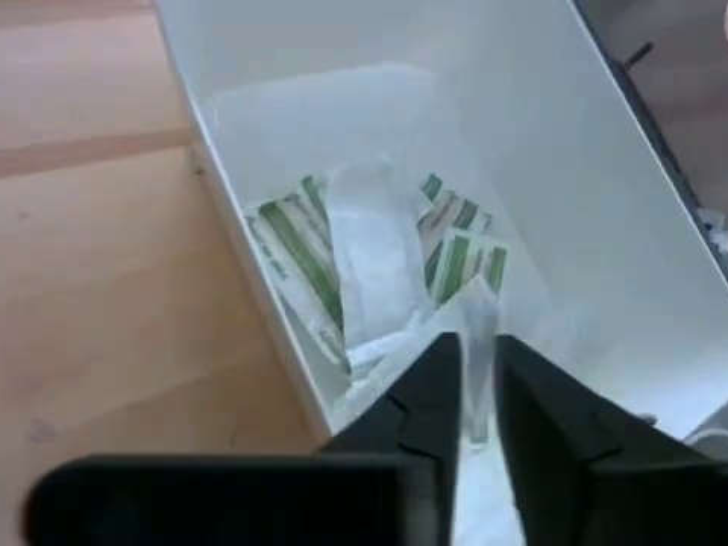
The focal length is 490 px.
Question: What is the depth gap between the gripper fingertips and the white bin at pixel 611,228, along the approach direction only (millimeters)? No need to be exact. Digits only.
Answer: 92

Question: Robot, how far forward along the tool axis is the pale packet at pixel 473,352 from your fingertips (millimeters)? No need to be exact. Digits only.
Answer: 83

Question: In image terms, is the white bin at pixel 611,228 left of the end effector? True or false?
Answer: false

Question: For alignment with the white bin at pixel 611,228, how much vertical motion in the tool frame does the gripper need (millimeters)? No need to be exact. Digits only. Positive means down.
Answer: -8

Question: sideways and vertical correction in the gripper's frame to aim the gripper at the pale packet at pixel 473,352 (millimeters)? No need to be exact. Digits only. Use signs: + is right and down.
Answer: (6, 42)

